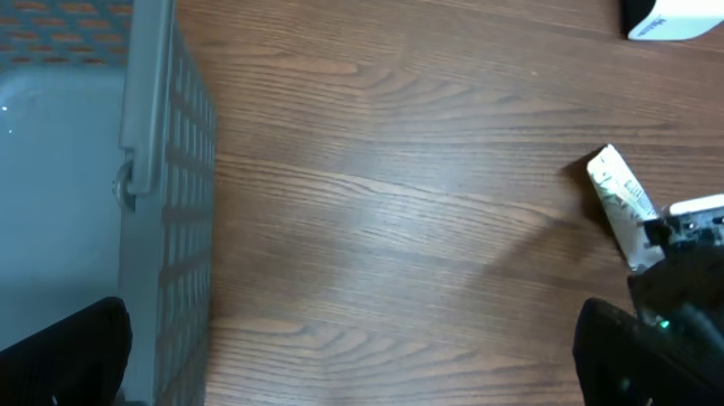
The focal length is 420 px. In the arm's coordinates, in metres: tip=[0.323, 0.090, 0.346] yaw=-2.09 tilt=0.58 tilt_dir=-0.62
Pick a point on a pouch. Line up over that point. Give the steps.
Pouch: pixel (617, 191)
Spot straight below the gripper: (321, 244)
Offset right in the image ≈ 0.309 m
Offset up in the image ≈ 0.058 m
Image right, in the arm's axes = (cos(yaw), sin(yaw)) = (cos(-2.09), sin(-2.09)) = (-0.496, -0.868)
Image up, in the arm's axes = (-sin(yaw), cos(yaw)) = (0.868, -0.496)
Move = offset right × image right + offset up × image up = 0.309 × (-0.496, -0.868) + 0.058 × (0.868, -0.496) = (-0.103, -0.297) m
Goal = tip + move = (0.323, 0.090) + (-0.103, -0.297) = (0.220, -0.207) m
Distance to move = √((-0.103)² + (-0.297)²) = 0.314 m
Lined up already (within 0.02 m)? 0.314 ≥ 0.02, so no
